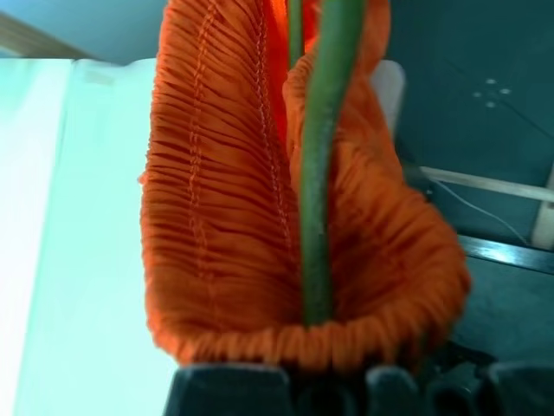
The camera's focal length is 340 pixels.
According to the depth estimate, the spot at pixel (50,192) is 50.5cm from the camera.
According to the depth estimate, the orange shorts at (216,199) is 13.6cm from the camera.
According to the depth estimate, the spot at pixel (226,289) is 11.5cm from the camera.
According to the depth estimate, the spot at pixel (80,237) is 46.2cm from the camera.
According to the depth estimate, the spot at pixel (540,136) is 93.0cm from the camera.
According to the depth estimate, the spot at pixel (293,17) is 17.7cm from the camera.
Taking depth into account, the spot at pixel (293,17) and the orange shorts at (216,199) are 10.8cm apart.
